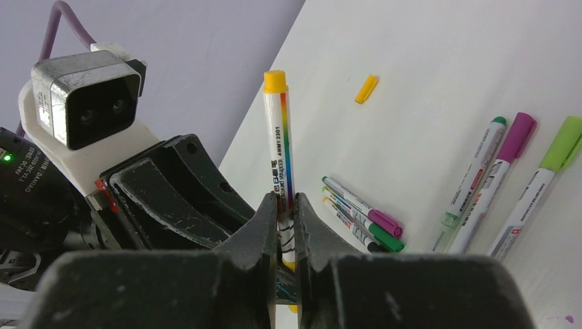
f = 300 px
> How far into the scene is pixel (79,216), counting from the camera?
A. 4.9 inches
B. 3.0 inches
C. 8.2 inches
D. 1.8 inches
C.
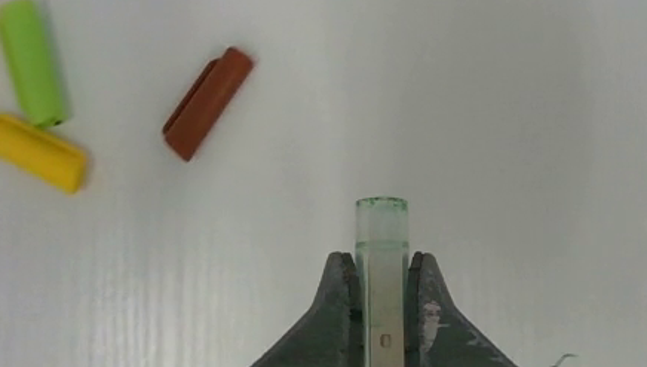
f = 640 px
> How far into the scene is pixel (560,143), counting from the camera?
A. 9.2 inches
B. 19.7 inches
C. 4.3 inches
A.
